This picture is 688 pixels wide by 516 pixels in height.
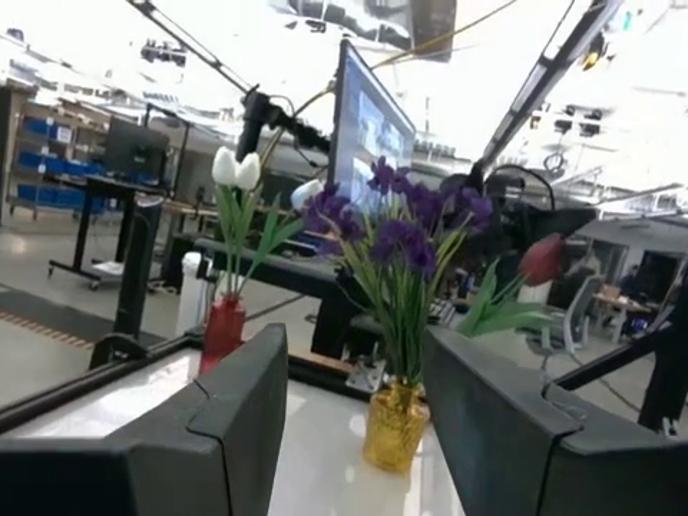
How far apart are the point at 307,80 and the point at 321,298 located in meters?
4.02

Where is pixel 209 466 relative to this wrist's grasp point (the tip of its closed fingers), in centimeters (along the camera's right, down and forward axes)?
(-1.8, 0.3, -5.9)

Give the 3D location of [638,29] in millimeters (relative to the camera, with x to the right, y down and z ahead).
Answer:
(2416, -1882, 3959)

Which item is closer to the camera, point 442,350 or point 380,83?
point 442,350

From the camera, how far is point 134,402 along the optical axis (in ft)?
1.80

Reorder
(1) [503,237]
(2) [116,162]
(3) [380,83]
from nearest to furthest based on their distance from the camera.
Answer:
(1) [503,237] → (3) [380,83] → (2) [116,162]

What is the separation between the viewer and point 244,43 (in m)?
4.46

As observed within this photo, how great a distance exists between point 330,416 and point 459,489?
23.48 inches

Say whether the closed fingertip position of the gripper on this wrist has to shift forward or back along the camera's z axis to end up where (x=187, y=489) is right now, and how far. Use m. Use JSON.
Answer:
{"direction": "back", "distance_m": 0.066}

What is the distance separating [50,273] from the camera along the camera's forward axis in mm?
4037

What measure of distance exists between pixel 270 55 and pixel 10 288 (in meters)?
3.10

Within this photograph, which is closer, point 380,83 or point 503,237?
point 503,237

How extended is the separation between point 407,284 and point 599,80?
5.03 m

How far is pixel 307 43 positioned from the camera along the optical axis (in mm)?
4266

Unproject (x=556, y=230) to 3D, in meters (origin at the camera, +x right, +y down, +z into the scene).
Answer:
(0.259, -0.034, 0.582)

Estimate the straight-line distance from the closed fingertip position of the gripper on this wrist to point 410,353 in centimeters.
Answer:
44.2

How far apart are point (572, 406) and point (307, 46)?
468.5cm

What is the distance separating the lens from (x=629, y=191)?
4944 mm

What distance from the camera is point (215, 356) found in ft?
2.24

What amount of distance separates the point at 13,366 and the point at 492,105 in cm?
440.5

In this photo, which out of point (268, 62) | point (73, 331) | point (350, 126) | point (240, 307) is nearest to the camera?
point (240, 307)

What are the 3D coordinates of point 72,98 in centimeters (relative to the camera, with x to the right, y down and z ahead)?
(-314.8, -185.2, 515.9)

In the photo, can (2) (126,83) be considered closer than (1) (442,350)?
No

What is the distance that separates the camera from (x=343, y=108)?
104.4 cm

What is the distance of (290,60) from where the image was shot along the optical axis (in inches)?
179.35

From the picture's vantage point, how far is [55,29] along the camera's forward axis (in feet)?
16.23

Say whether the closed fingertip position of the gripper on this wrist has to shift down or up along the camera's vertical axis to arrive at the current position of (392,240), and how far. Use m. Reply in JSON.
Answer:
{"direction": "up", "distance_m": 0.037}
